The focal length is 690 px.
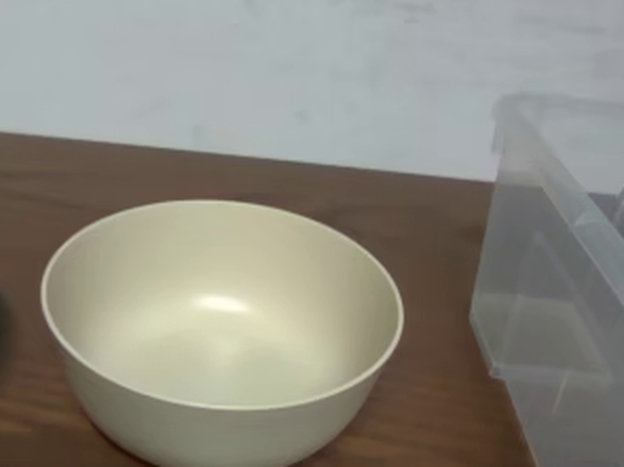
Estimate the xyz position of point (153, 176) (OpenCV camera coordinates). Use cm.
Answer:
(-13.2, -4.7, 55.8)

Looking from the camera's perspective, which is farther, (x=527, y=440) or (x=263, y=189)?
(x=263, y=189)

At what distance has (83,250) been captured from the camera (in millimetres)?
322

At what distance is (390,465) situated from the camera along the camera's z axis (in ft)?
1.045

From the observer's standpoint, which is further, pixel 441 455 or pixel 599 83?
pixel 599 83

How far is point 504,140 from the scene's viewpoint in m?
0.353

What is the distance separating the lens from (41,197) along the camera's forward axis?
49.8 centimetres

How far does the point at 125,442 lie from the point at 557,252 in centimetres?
19.4

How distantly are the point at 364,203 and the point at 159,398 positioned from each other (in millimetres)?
343

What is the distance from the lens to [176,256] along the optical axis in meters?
0.378

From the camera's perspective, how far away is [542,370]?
310 millimetres

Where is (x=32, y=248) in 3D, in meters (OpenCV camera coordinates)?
(-0.184, 0.010, 0.434)

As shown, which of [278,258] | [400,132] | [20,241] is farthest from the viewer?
[400,132]

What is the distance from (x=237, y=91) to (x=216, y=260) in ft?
0.794

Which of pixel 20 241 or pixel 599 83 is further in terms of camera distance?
pixel 599 83

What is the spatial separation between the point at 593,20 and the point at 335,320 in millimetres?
364

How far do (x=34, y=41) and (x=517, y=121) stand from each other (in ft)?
1.328

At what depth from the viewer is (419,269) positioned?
0.486 m

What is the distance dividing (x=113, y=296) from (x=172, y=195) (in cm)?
19.7

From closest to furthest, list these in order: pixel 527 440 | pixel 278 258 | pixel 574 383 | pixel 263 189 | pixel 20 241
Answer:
pixel 574 383 → pixel 527 440 → pixel 278 258 → pixel 20 241 → pixel 263 189

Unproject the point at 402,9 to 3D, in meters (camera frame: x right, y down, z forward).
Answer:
(0.069, -0.176, 0.559)

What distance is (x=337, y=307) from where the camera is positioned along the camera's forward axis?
35.7cm

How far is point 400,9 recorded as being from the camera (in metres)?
0.559
